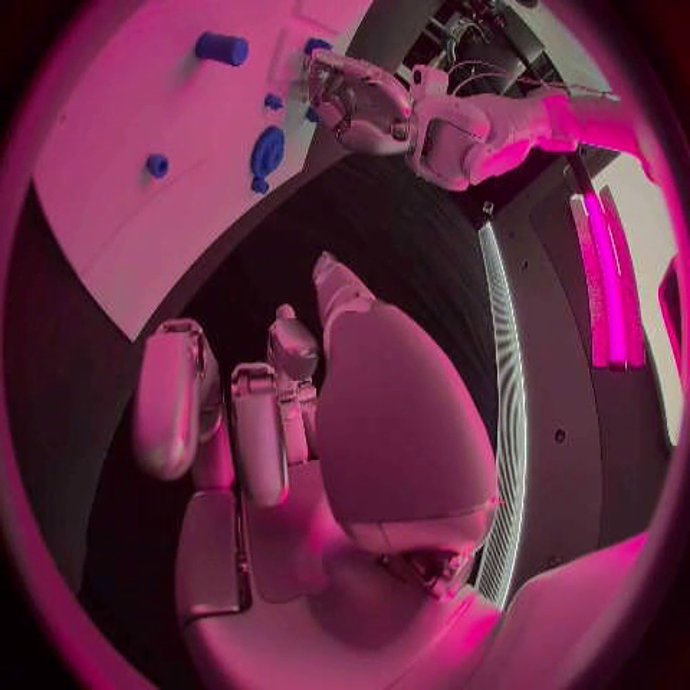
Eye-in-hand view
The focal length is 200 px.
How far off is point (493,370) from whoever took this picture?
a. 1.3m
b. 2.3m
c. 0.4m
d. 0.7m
a.
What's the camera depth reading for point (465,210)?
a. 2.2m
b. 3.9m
a.
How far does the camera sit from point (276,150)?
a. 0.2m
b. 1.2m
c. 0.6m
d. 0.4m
a.
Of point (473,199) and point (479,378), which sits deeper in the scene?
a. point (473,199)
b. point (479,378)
a.
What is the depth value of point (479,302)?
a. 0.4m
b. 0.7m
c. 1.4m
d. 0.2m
c.
